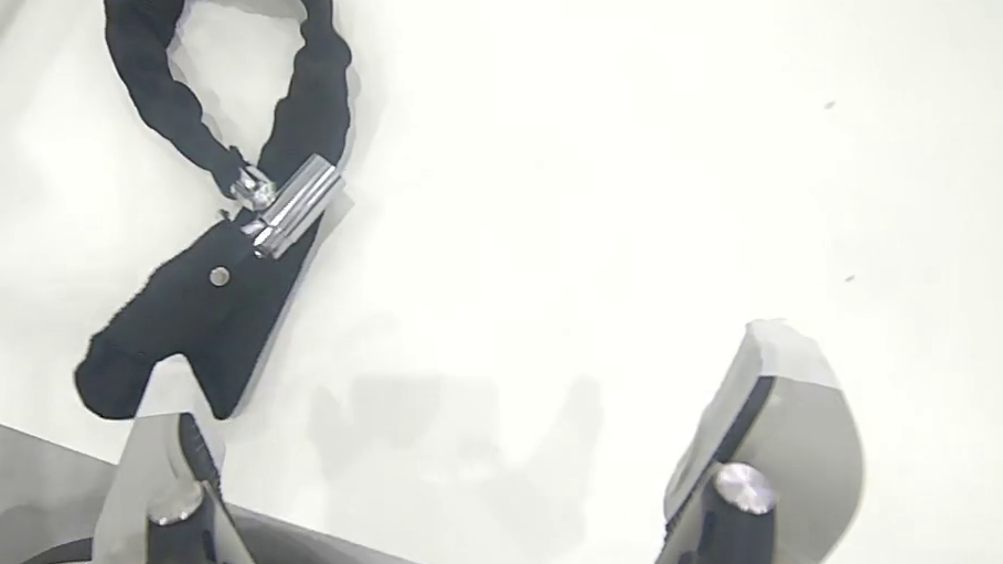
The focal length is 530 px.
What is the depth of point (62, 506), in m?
0.845
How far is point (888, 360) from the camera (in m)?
0.248
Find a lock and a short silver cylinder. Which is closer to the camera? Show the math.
Lock: pixel (219, 136), depth ≈ 23.8 cm
Short silver cylinder: pixel (300, 200), depth ≈ 21.1 cm
Depths: 21.1 < 23.8
Closer: short silver cylinder
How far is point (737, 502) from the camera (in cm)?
7.4
